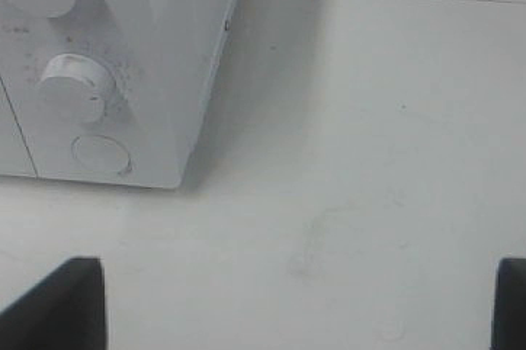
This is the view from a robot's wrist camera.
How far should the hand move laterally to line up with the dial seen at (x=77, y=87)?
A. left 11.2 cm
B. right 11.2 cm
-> A
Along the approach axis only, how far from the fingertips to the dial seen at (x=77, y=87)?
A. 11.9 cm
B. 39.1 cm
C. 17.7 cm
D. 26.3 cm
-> D
